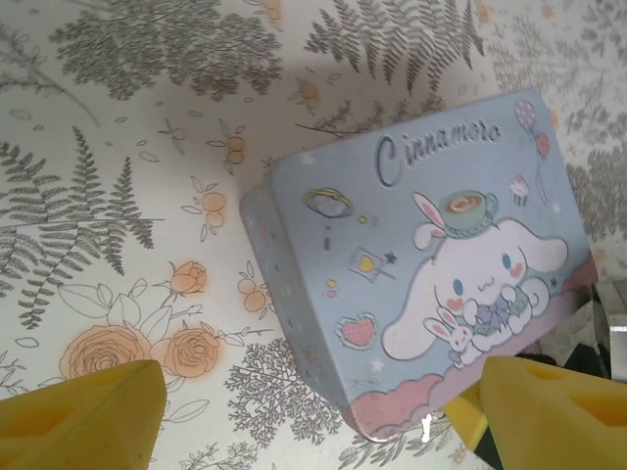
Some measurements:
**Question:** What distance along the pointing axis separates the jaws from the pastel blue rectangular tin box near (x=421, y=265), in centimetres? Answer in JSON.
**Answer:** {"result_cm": 8.1}

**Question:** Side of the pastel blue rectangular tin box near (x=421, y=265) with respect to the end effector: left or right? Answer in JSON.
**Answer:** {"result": "right"}

